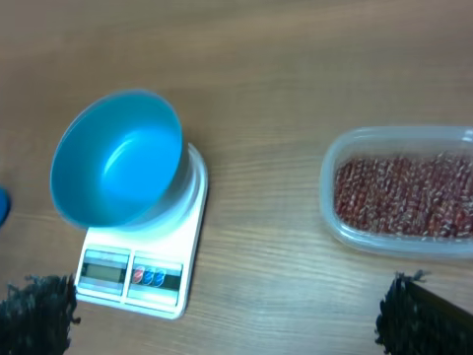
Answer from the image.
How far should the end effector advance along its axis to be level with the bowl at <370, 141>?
About 23.6cm.
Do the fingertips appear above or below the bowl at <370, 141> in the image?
Below.
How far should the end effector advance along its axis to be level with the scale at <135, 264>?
About 23.6cm.
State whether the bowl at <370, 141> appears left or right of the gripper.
Right.
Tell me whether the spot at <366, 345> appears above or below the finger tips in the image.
Below.
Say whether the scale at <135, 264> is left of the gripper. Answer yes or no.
Yes.
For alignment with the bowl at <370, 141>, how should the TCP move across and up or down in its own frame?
13.7cm to the right, 3.1cm down.
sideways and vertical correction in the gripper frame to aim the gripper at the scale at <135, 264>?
12.0cm to the left, 18.9cm down.
